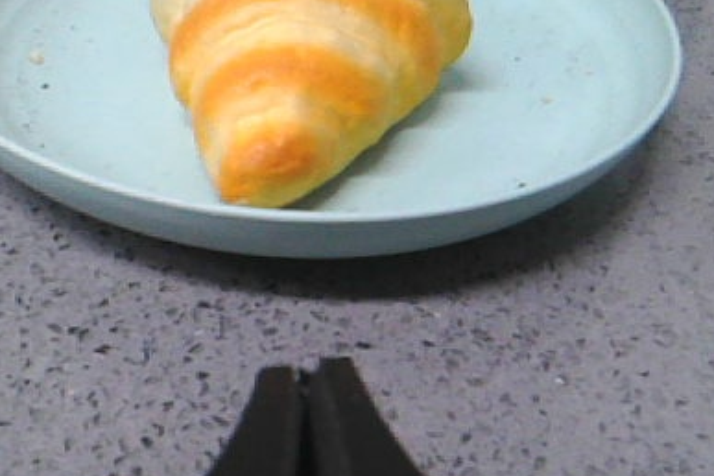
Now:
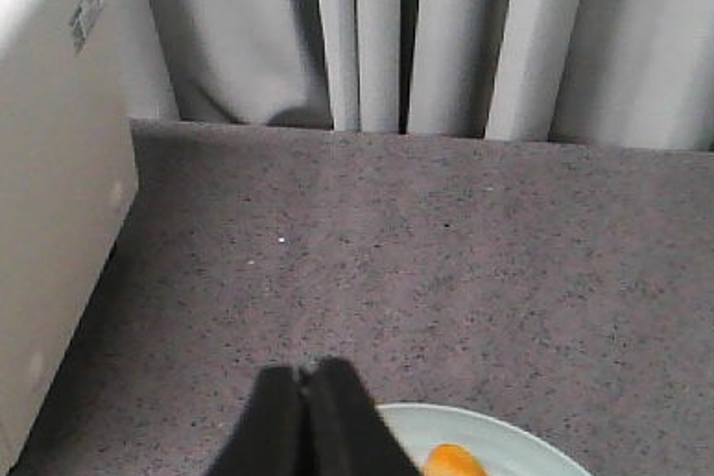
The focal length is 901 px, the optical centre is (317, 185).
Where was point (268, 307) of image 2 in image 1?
out of view
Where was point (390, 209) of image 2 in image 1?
out of view
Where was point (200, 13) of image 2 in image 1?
out of view
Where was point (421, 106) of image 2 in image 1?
out of view
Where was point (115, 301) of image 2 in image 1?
out of view
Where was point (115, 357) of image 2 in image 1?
out of view
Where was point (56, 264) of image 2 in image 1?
out of view
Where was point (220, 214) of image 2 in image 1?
out of view
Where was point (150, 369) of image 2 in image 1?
out of view
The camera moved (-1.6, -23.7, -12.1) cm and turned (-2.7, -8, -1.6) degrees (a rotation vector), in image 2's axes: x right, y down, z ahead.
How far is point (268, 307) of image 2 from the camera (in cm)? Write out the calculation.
Match in image 1: out of view, so can't triangulate
Estimated depth ≈ 52.0 cm
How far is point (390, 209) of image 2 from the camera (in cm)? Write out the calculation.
Match in image 1: out of view, so can't triangulate
Estimated depth ≈ 58.2 cm
